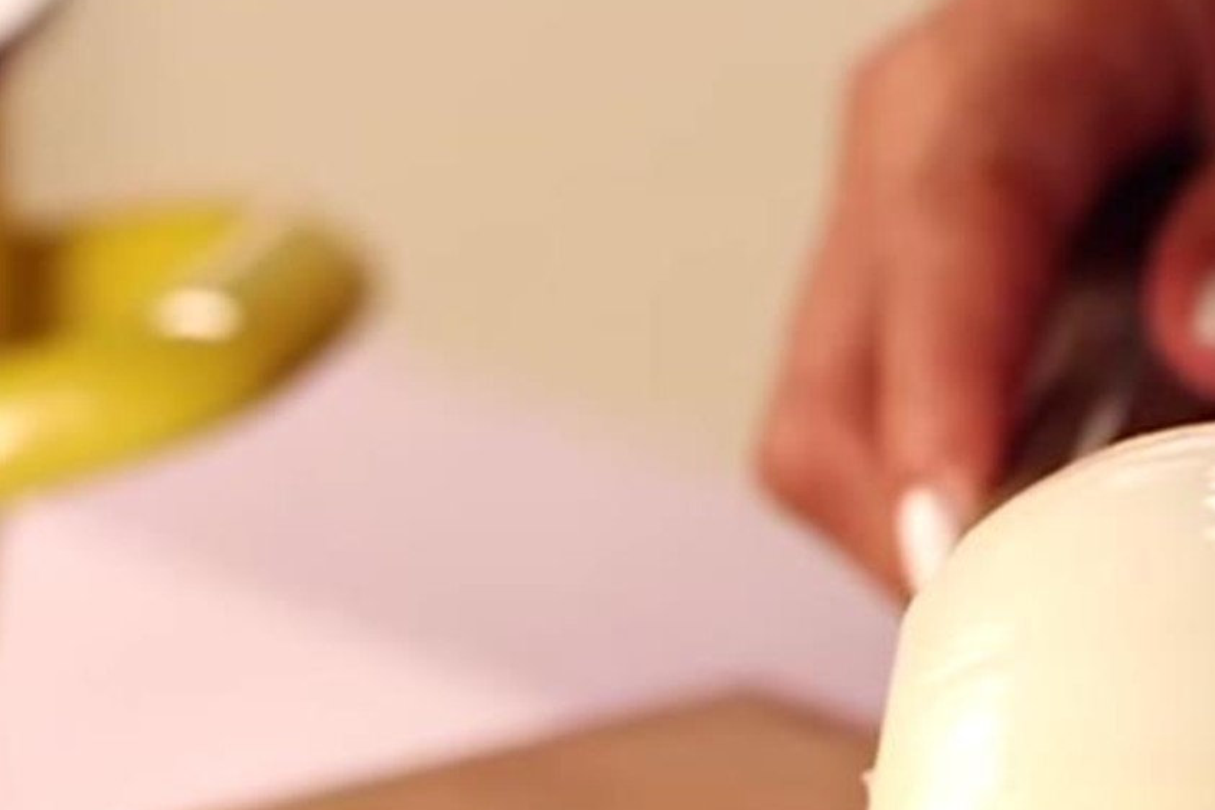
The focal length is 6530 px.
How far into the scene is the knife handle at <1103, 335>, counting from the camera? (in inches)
~31.7 inches
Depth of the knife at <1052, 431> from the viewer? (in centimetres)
~79.3 centimetres
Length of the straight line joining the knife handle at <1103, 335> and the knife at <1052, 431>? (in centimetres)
~1.9 centimetres
